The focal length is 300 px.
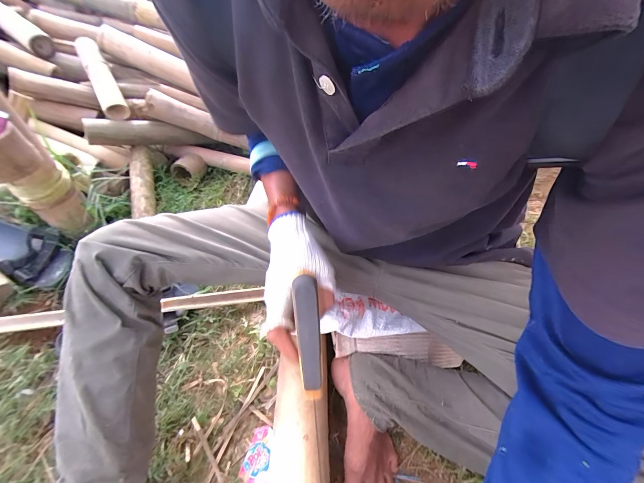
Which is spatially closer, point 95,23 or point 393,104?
point 393,104

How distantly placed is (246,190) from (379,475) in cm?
78.3

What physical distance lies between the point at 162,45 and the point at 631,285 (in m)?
1.219

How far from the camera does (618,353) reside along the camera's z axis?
22.4 centimetres

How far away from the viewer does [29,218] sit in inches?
27.94

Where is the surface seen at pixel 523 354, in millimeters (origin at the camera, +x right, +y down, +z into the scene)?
(205, 115, 301)

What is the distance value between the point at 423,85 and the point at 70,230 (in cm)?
80.5

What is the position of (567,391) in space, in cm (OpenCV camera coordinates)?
(21.4, 13.1, 25.9)

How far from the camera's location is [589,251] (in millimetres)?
207

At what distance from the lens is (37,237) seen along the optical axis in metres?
0.696

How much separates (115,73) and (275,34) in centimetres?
101.2

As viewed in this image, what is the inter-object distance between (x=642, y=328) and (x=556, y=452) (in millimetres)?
128

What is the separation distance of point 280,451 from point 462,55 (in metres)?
0.503

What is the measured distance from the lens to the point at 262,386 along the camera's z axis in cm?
58.8

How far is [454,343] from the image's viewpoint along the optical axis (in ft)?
1.342

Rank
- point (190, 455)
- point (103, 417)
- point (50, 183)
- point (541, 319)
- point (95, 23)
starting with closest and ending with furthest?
point (541, 319), point (103, 417), point (190, 455), point (50, 183), point (95, 23)

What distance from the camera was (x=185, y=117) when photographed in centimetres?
88.7

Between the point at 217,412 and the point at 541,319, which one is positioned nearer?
the point at 541,319

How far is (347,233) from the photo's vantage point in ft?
1.154

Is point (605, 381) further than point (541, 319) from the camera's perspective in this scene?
No

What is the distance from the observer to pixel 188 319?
65.5cm

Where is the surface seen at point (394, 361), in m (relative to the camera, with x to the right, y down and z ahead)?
(0.120, 0.199, 0.493)

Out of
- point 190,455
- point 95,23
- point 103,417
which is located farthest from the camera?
point 95,23
